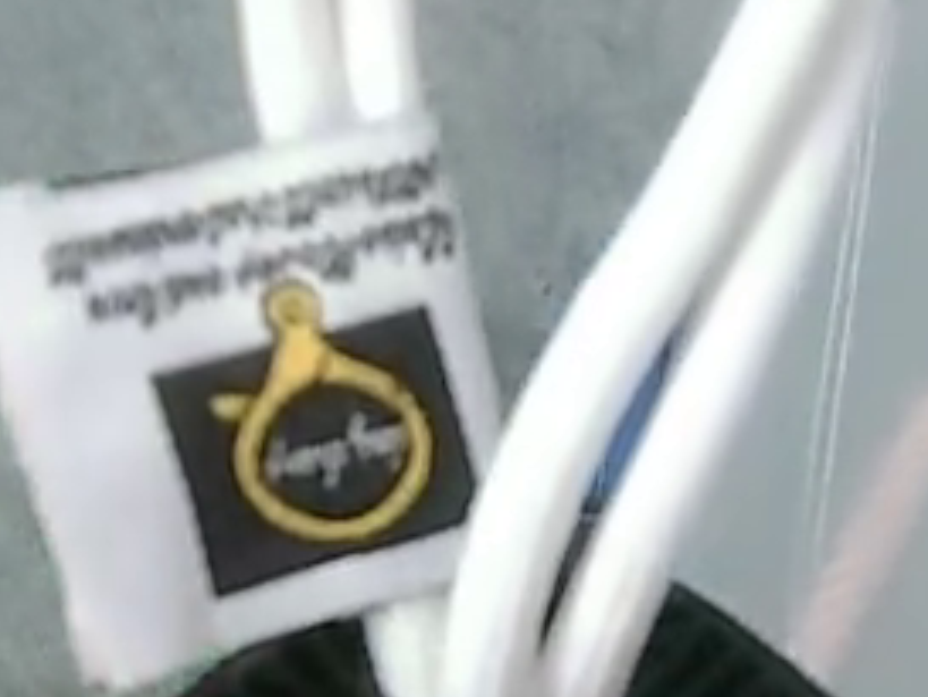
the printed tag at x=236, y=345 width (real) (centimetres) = 3.0
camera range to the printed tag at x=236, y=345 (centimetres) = 10.0
